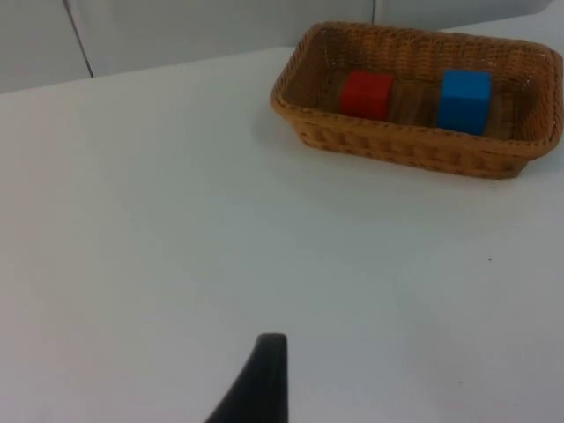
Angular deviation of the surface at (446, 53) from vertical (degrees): 18°
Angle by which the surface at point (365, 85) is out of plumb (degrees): 88°
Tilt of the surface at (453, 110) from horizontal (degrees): 90°
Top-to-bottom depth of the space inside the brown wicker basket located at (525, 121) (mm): 55 mm
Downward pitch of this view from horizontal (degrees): 47°
